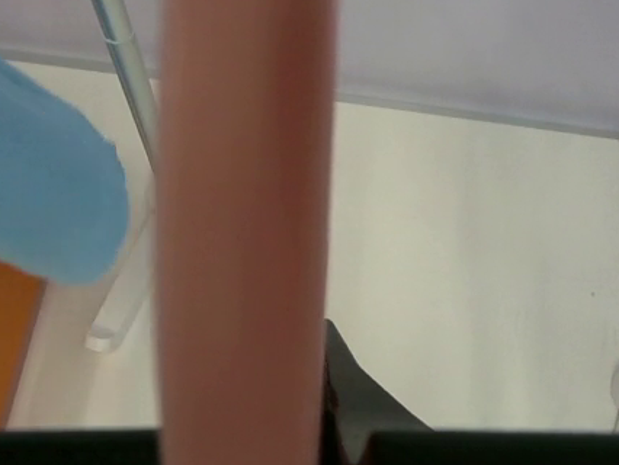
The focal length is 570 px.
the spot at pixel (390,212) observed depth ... 644 mm
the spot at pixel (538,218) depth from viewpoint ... 637 mm
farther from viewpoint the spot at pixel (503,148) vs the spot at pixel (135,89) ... the spot at pixel (503,148)
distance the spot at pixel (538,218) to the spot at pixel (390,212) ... 166 mm
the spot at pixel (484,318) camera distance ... 580 mm
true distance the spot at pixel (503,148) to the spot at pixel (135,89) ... 433 mm
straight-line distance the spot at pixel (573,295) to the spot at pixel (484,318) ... 100 mm
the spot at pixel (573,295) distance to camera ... 592 mm
